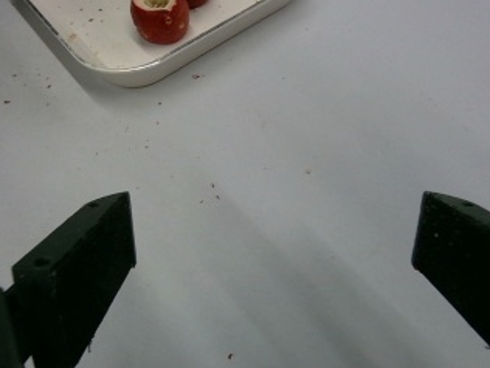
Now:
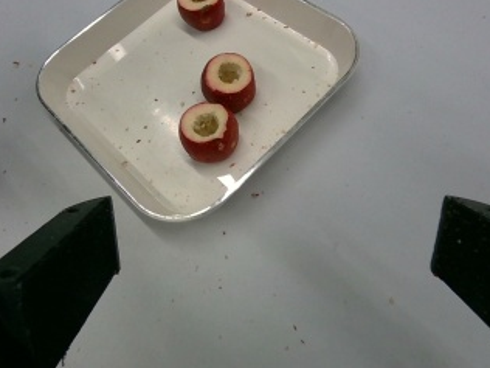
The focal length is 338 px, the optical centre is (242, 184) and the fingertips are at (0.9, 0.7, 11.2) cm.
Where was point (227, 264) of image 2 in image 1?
[157, 129]
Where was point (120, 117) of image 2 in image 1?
out of view
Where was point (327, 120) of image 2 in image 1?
[274, 27]
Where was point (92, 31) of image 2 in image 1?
out of view
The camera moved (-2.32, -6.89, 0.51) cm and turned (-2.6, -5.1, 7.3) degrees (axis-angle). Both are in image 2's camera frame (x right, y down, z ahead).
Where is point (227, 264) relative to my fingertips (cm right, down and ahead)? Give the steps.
Match in image 1: (157, 129)
Lens distortion: small
Without the rotation = (157, 129) rotated by (2.6, 5.1, -7.3) degrees = (181, 124)
Disparity in y = 124 - 264 = -140 px
Pixels from centre = 124 - 184 = -60 px
Depth = (focal length × move down - pixels from centre × move ahead) / disparity = (338 × (-6.89) - (-60) × 0.51) / (-140) = (-2328.82 - (-30.6)) / (-140) = -2298.22 / (-140) = 16.4 cm
Right of the camera = (x - centre x) × depth / focal length = (227 - 242) × 16.4 / 338 = -0.7 cm
Down from the camera = (y - centre y) × depth / focal length = (264 - 184) × 16.4 / 338 = 3.9 cm
Offset = (right, down, depth) - fingertips = (-0.7, 3.9, 16.4) - (0.9, 0.7, 11.2) = (-1.6, 3.2, 5.2) cm
Between the fingers? no
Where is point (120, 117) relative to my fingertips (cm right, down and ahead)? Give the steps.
Match in image 1: out of view, so can't triangulate
Estimated depth ≈ 20.2 cm
Right of the camera = (x - centre x) × depth / focal length = (120 - 242) × 20.2 / 338 = -7.3 cm
Down from the camera = (y - centre y) × depth / focal length = (117 - 184) × 20.2 / 338 = -4.0 cm
Offset = (right, down, depth) - fingertips = (-7.3, -4.0, 20.2) - (0.9, 0.7, 11.2) = (-8.2, -4.7, 9.0) cm
Between the fingers? no
